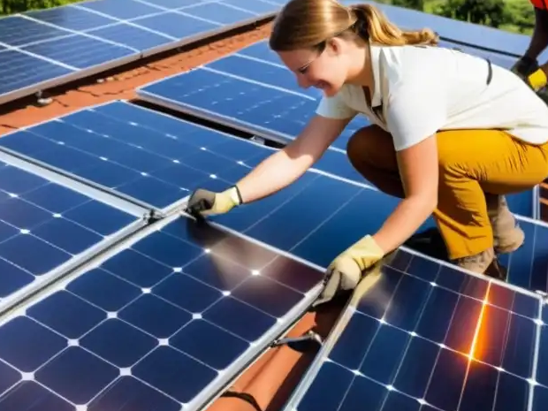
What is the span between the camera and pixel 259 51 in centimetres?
928

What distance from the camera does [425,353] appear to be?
331cm

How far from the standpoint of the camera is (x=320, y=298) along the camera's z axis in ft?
12.0

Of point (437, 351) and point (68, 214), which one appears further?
point (68, 214)

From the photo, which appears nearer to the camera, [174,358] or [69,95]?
[174,358]

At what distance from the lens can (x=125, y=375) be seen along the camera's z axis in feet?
9.77

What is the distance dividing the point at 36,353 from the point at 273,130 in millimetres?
3892

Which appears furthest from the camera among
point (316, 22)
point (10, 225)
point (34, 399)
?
point (10, 225)

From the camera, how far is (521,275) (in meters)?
4.67

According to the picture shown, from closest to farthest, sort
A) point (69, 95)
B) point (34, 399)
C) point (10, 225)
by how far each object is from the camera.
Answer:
1. point (34, 399)
2. point (10, 225)
3. point (69, 95)

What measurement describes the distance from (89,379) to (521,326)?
2.39 metres

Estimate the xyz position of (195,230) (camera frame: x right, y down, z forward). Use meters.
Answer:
(-0.53, 0.16, 4.18)

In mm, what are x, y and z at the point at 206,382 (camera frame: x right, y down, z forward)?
(-324, 840, 2994)

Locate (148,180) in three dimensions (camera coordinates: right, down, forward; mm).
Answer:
(-1003, -201, 4881)

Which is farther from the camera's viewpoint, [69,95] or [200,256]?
[69,95]

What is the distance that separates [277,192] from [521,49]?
10.1m

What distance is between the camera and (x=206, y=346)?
3.22m

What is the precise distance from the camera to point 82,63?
8.30 metres

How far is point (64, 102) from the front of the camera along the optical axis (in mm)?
7756

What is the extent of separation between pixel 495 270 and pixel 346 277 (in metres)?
1.68

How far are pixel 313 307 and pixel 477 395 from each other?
1.11 m

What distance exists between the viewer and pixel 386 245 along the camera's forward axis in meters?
3.56

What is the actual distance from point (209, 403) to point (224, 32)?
376 inches
